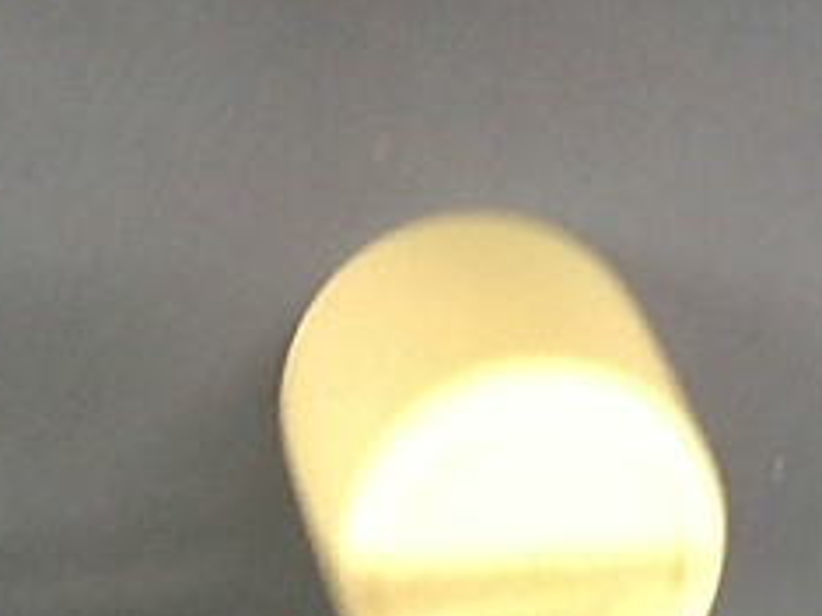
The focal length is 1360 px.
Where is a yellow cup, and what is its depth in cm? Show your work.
Location: (501, 470)
Opposite edges: (316, 547), (685, 405)
Size in pixels = √((685 − 316)² + (547 − 405)²) = 395 px
Actual size ≈ 6.0 cm
Depth = focal length × actual size ÷ size in pixels = 1360 × 6.0 ÷ 395 = 20.7 cm
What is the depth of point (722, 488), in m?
0.28
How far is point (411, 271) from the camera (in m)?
0.25
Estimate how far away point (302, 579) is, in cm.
27.7
